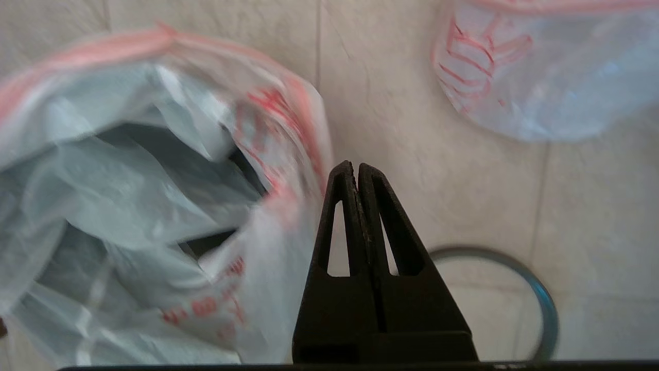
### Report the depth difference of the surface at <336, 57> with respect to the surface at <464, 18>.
14.8cm

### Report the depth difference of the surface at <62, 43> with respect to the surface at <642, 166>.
8.4cm

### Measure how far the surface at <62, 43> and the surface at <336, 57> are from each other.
40.6cm

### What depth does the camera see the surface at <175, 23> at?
44.6cm

